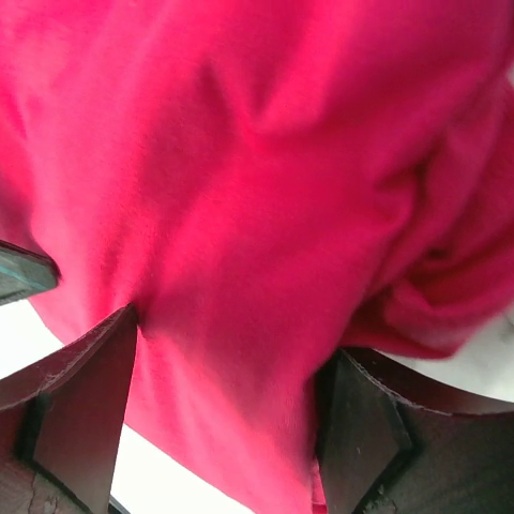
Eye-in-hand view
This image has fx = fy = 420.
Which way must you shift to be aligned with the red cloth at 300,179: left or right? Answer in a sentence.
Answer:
The red cloth at 300,179 lies to the gripper's right.
